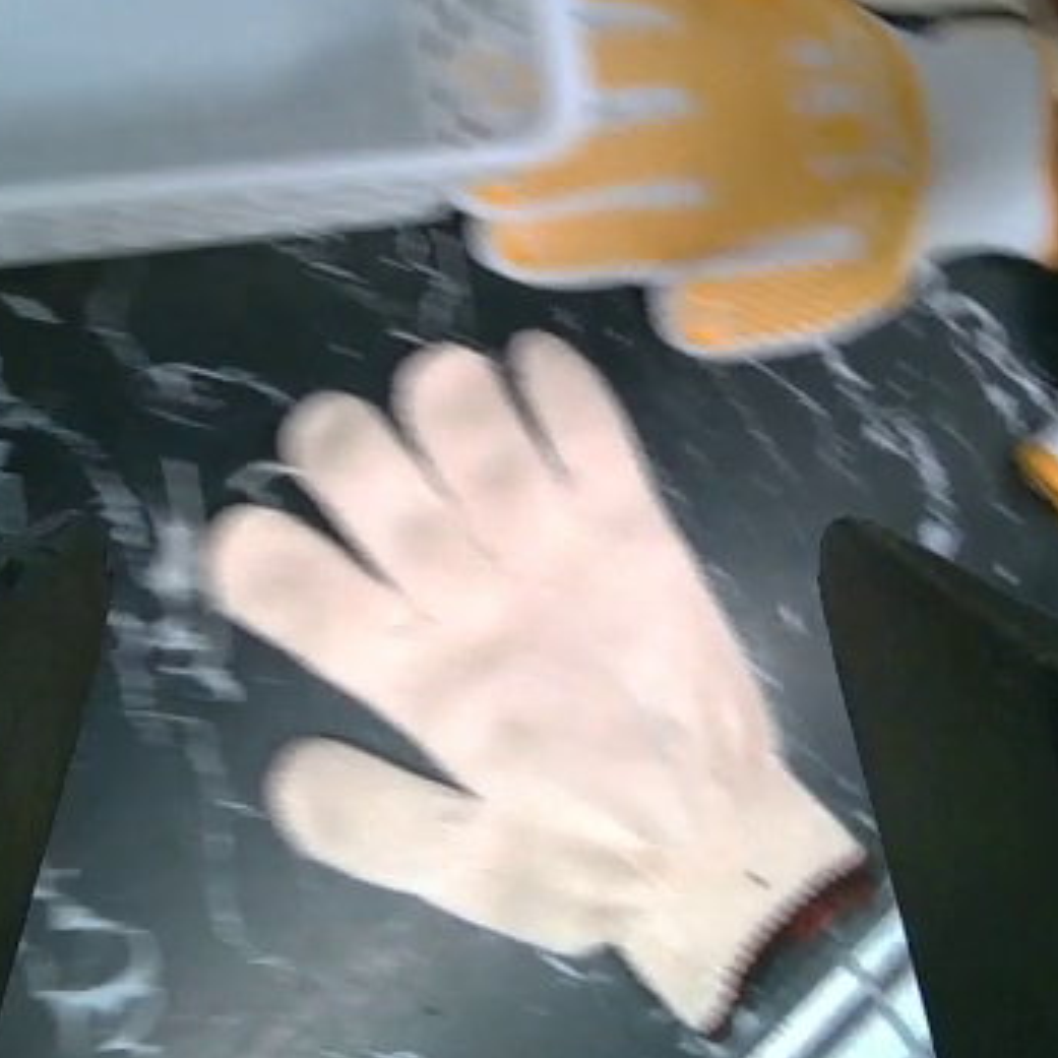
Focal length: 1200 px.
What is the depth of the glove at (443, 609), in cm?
34.7
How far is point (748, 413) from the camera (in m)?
0.38
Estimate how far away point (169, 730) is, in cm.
31.3
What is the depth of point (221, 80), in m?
0.33
